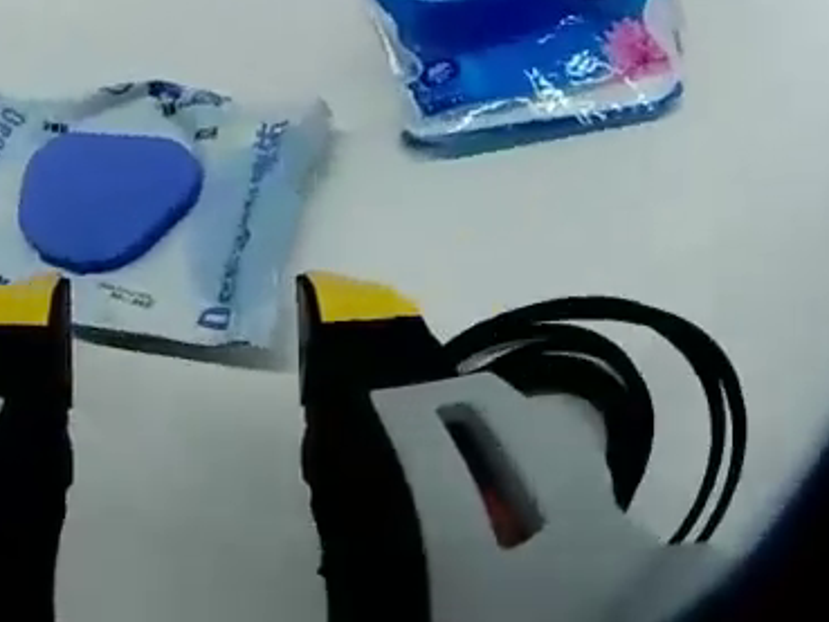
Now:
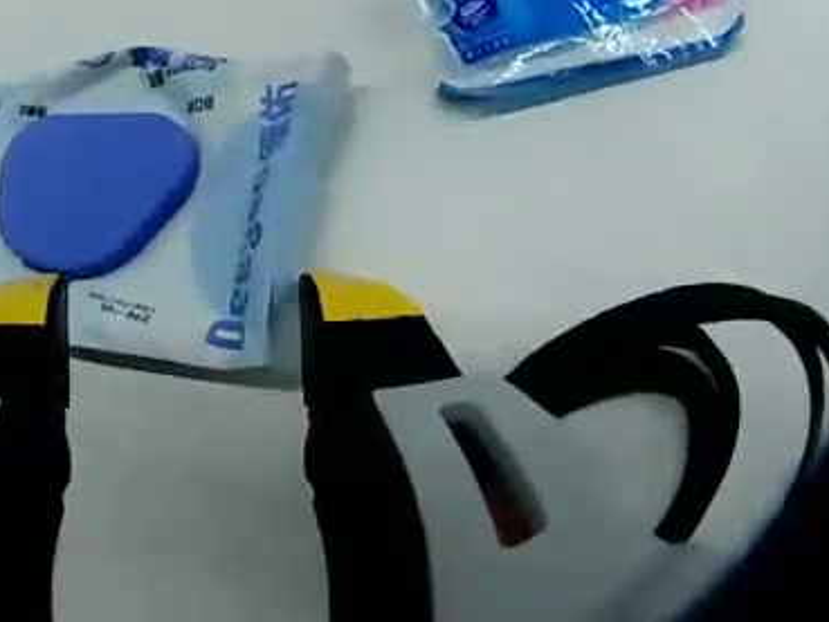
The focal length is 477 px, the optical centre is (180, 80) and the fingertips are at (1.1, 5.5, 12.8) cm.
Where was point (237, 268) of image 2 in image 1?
[226, 266]
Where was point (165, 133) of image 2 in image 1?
[173, 155]
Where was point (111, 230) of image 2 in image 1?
[121, 233]
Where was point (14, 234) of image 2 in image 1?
[34, 232]
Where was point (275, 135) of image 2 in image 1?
[266, 163]
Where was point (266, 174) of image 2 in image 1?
[256, 193]
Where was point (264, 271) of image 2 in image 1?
[249, 269]
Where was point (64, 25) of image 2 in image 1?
[81, 50]
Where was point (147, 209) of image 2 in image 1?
[153, 218]
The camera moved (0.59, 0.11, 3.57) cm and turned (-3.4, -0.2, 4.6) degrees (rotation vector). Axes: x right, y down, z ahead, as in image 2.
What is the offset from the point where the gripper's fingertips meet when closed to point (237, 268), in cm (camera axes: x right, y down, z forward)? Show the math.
Same point in image 1: (226, 266)
Lens distortion: small
Without the rotation = (226, 266) rotated by (3.4, 0.2, -4.6) degrees = (240, 230)
Shift in y = 230 − 268 = -38 px
Pixels from centre = 230 − 80 = 150 px
Depth = (focal length × move down − pixels from centre × move ahead) / shift = (477 × 0.11 − 150 × 3.57) / (-38) = (52.47 − 535.5) / (-38) = -483.03 / (-38) = 12.7 cm
Right of the camera ≈ 1.6 cm
Down from the camera ≈ 5.3 cm
Offset = (right, down, depth) − fingertips = (1.6, 5.3, 12.7) − (1.1, 5.5, 12.8) = (0.5, -0.2, -0.1) cm
Between the fingers? yes
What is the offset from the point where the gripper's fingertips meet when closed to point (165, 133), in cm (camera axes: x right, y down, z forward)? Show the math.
Same point in image 1: (173, 155)
Lens distortion: small
Without the rotation = (173, 155) rotated by (3.4, 0.2, -4.6) degrees = (180, 127)
Shift in x = 180 − 165 = 15 px
Pixels from centre = 180 − 180 = 0 px
Depth = (focal length × move right − pixels from centre × move ahead) / shift = (477 × 0.59 − 0 × 3.57) / 15 = (281.43 − 0) / 15 = 281.43 / 15 = 18.8 cm
Right of the camera = (x − centre x) × depth / focal length = (165 − 180) × 18.8 / 477 = -0.6 cm
Down from the camera = (y − centre y) × depth / focal length = (133 − 80) × 18.8 / 477 = 2.1 cm
Offset = (right, down, depth) − fingertips = (-0.6, 2.1, 18.8) − (1.1, 5.5, 12.8) = (-1.7, -3.4, 6.0) cm
Between the fingers? no
